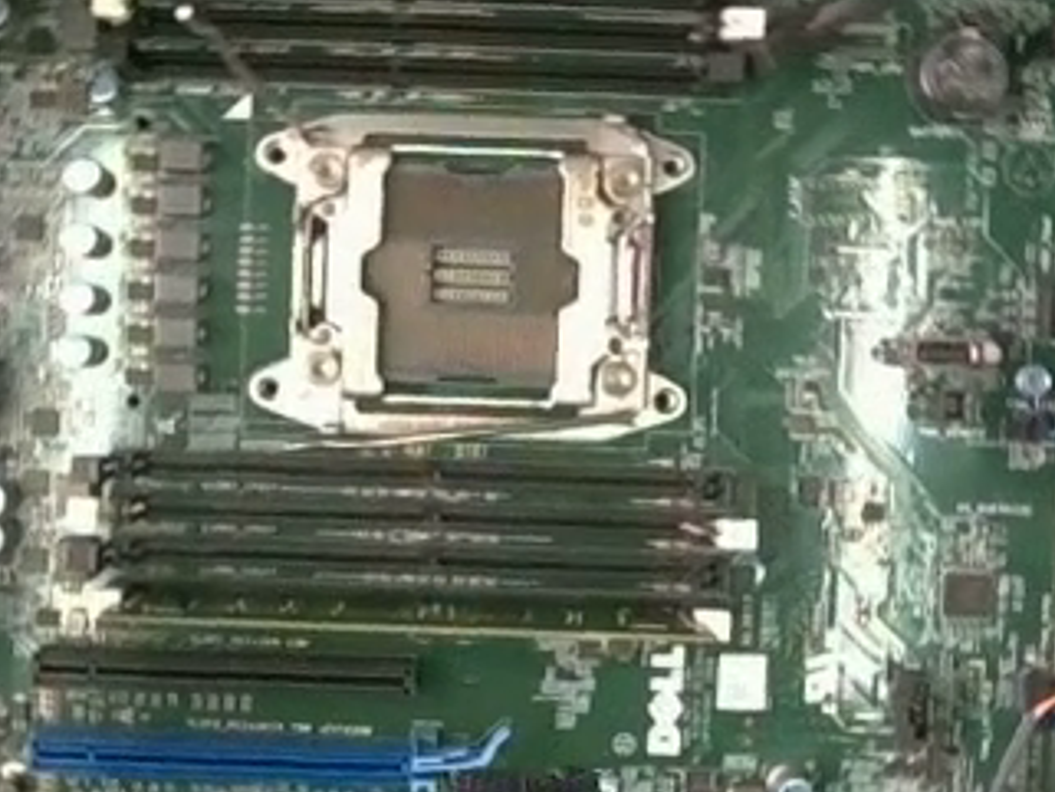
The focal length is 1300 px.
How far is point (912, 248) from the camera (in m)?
0.31
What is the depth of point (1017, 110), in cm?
30.9
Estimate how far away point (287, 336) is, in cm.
31.2
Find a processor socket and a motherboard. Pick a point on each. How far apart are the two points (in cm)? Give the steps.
Processor socket: pixel (474, 254), depth: about 30.9 cm
Motherboard: pixel (432, 359), depth: about 30.9 cm
Gap across the image: about 2.7 cm
Depth gap = 30.9 - 30.9 = 0.0 cm
Straight-line distance = sqrt(gap across the image^2 + depth gap^2) = sqrt(2.7^2 + 0.0^2) = 2.7 cm
